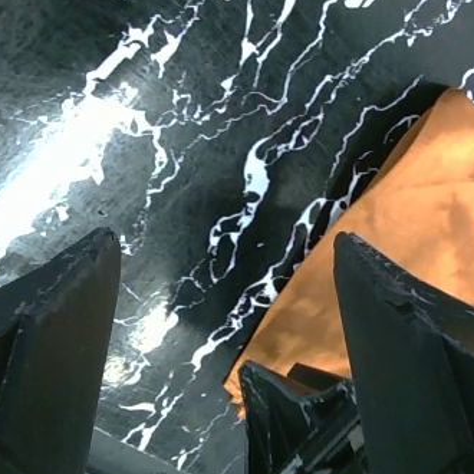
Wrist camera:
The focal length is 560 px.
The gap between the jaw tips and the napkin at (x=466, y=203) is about 268 mm.
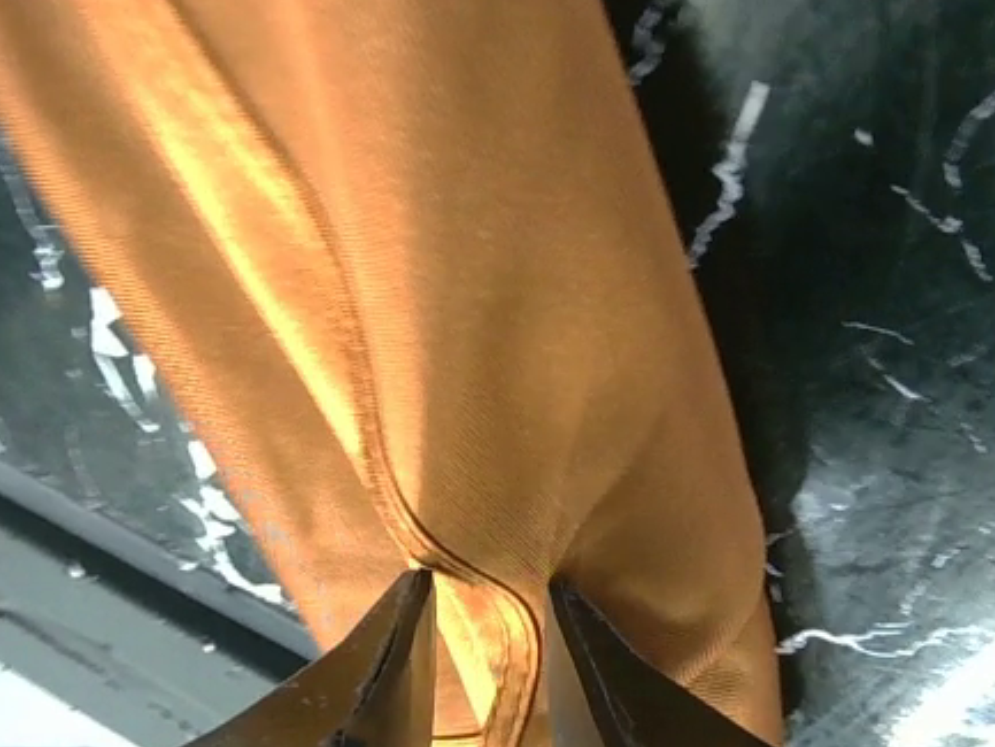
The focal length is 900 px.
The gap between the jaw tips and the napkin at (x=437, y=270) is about 61 mm.
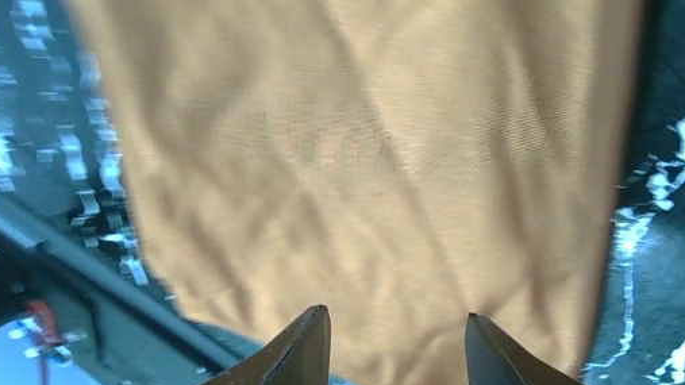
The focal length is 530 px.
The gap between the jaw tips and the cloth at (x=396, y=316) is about 82 mm.
